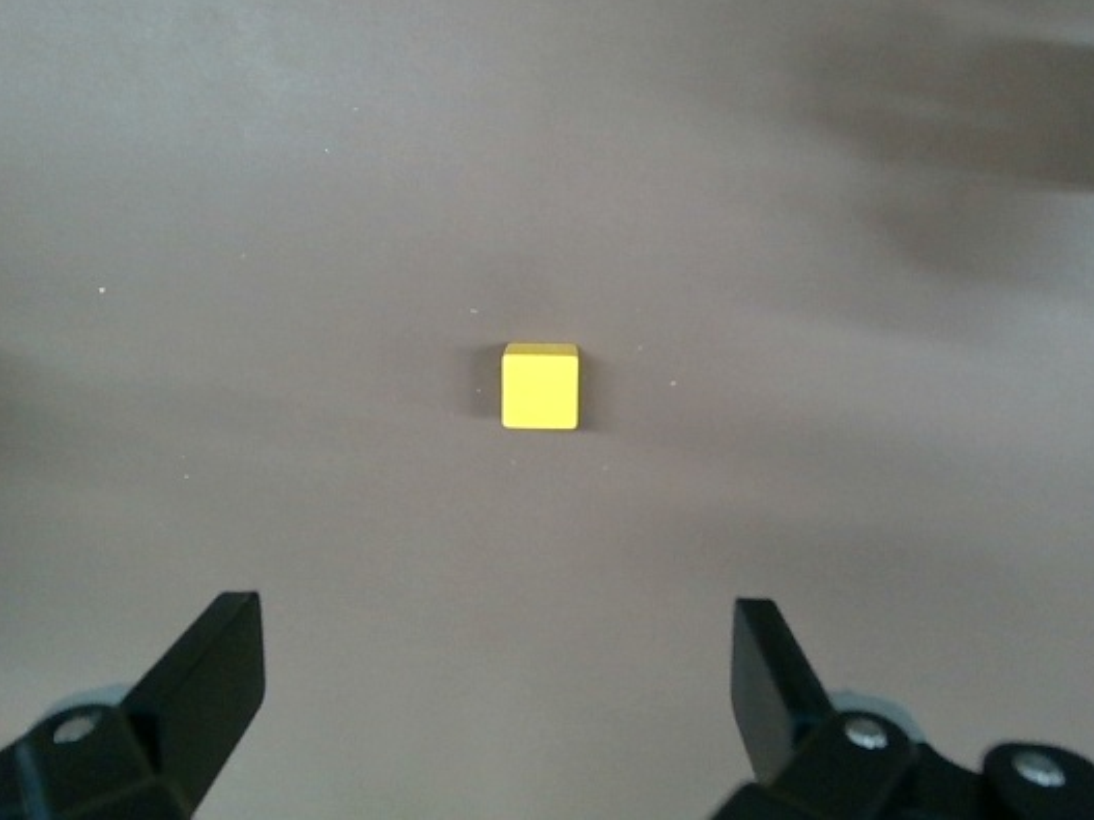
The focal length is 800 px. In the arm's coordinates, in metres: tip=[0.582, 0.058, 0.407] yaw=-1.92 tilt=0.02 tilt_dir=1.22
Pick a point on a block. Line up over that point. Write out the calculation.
Block: pixel (539, 388)
Where the gripper would land: (547, 350)
Error right in the picture ~ -0.005 m
Error up in the picture ~ -0.023 m
Picture right, in the arm's axes = (cos(yaw), sin(yaw)) = (cos(-1.92), sin(-1.92)) = (-0.342, -0.940)
Picture up, in the arm's axes = (-sin(yaw), cos(yaw)) = (0.940, -0.342)
Move = error right * picture right + error up * picture up = -0.005 * (-0.342, -0.940) + (-0.023) * (0.940, -0.342) = (-0.020, 0.013) m
Target = tip + move = (0.582, 0.058) + (-0.020, 0.013) = (0.562, 0.071) m
Distance to move = sqrt((-0.020)**2 + 0.013**2) = 0.024 m
Lined up before moving (within 0.02 m)? 0.024 >= 0.02, so no
